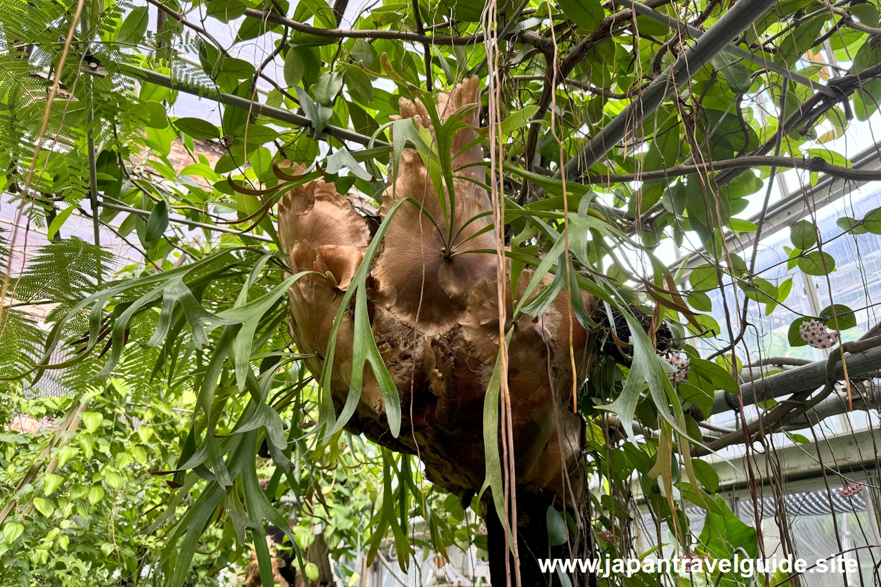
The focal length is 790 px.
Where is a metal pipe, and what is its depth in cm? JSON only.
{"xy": [252, 107], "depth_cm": 216.6}
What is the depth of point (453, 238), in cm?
169.9
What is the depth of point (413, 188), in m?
1.726
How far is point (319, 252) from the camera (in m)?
1.746
